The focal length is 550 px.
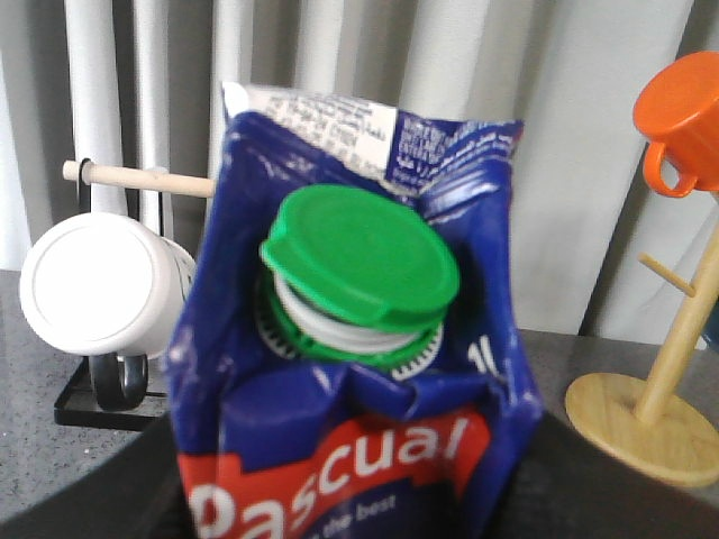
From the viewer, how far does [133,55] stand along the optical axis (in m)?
0.494

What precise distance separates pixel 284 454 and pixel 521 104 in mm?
548

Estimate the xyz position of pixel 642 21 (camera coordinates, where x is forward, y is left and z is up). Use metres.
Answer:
(0.494, -0.249, 0.199)

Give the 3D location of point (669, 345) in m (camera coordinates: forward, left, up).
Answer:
(0.457, -0.253, -0.081)

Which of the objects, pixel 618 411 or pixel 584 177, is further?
pixel 584 177

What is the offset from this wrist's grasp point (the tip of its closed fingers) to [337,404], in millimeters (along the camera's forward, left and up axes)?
(-48, 2, 14)

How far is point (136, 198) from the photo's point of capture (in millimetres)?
541

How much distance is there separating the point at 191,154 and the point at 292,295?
1.666 ft

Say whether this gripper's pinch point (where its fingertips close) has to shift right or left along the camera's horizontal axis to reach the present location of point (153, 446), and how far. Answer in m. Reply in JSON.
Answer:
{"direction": "left", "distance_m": 0.028}

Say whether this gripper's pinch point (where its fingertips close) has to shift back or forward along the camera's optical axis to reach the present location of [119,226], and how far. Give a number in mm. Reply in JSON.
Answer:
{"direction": "forward", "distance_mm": 219}

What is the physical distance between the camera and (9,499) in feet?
1.110

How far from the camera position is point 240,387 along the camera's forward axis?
6.7cm

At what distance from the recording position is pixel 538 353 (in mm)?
579

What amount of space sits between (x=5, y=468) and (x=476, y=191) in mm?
396

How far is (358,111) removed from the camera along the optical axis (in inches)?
3.74

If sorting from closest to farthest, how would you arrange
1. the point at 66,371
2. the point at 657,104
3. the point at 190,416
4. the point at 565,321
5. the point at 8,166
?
the point at 190,416, the point at 657,104, the point at 66,371, the point at 8,166, the point at 565,321

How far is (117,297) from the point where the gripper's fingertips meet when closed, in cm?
24.9

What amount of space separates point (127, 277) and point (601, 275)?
0.478 m

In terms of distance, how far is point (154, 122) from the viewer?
50.2 centimetres

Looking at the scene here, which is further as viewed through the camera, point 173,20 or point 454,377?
point 173,20

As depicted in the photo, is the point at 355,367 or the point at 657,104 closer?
the point at 355,367

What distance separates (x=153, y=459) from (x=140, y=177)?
0.348 meters

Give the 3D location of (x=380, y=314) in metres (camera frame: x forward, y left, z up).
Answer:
(0.069, -0.003, -0.009)

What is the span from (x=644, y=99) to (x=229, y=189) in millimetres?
400

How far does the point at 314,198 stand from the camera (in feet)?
0.265

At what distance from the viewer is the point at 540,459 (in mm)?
71

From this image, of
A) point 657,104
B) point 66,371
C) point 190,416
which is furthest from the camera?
point 66,371
